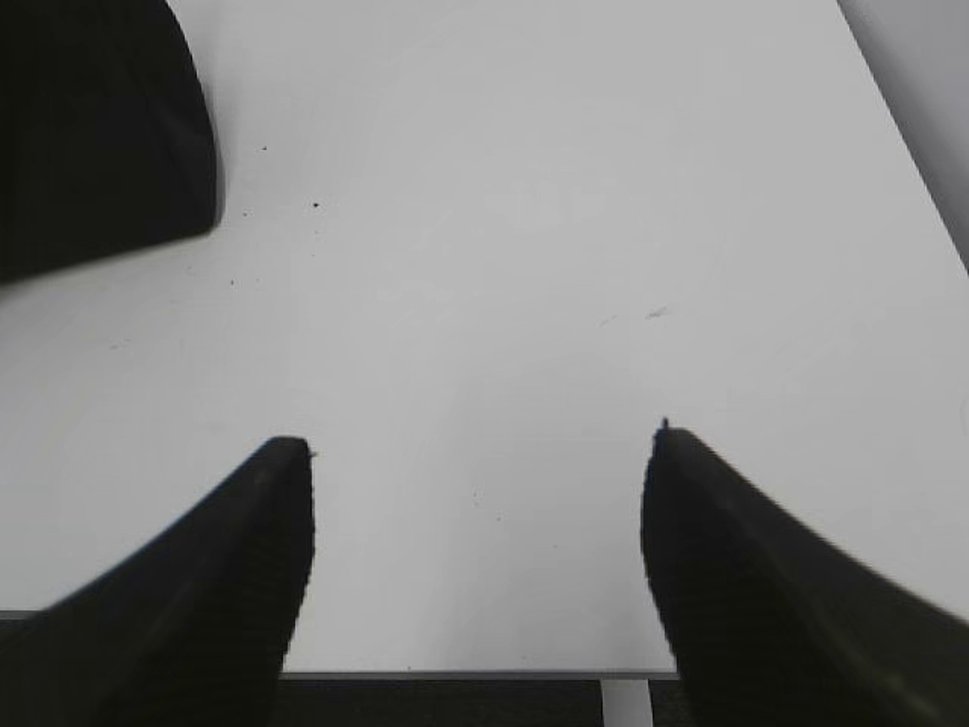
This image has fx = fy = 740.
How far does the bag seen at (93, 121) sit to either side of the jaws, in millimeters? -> Left 193 mm
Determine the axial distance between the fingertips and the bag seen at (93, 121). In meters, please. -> 0.30 m
